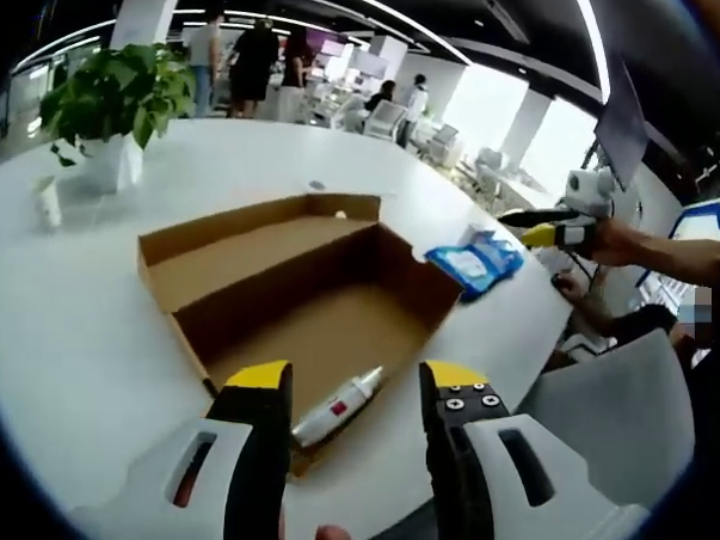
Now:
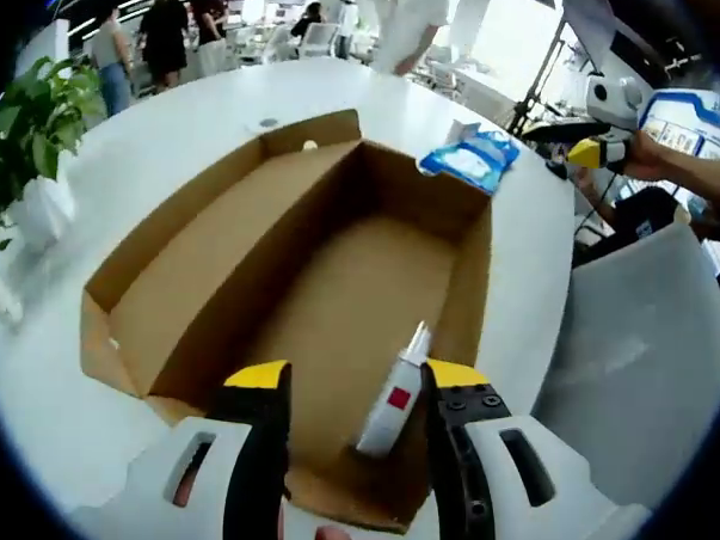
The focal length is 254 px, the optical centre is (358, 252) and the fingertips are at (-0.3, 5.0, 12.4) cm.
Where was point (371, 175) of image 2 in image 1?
[378, 251]
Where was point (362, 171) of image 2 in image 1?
[372, 246]
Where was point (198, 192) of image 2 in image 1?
[244, 218]
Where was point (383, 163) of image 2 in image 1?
[390, 244]
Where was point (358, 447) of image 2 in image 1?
[294, 432]
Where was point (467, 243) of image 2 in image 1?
[436, 327]
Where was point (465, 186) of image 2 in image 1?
[446, 278]
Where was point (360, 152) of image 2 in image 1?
[374, 230]
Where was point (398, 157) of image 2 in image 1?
[399, 241]
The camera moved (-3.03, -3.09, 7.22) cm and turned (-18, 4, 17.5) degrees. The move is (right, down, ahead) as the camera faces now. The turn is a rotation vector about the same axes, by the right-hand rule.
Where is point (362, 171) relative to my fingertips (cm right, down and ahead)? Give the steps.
Match in image 1: (372, 246)
Lens distortion: small
Without the rotation = (372, 246) rotated by (18, -4, -17.5) degrees = (339, 163)
Disparity in x = 339 - 362 = -23 px
Pixels from centre = 339 - 358 = -19 px
Depth = (focal length · move right - pixels from centre · move ahead) / disparity = (254 · (-3.03) - (-19) · 7.22) / (-23) = (-769.62 - (-137.18)) / (-23) = -632.44 / (-23) = 27.5 cm
Right of the camera ≈ 0.4 cm
Down from the camera ≈ -9.1 cm
Offset = (right, down, depth) - fingertips = (0.4, -9.1, 27.5) - (-0.3, 5.0, 12.4) = (0.7, -14.1, 15.1) cm
If I closed now, would that point be between the fingertips? no
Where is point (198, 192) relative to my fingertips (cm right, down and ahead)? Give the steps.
Match in image 1: (244, 218)
Lens distortion: too large to triangulate
Depth by eye ≈ 23.9 cm
Right of the camera ≈ -18.1 cm
Down from the camera ≈ -6.8 cm
Offset = (right, down, depth) - fingertips = (-18.1, -6.8, 23.9) - (-0.3, 5.0, 12.4) = (-17.8, -11.8, 11.5) cm
If I closed now, would that point be between the fingertips? no
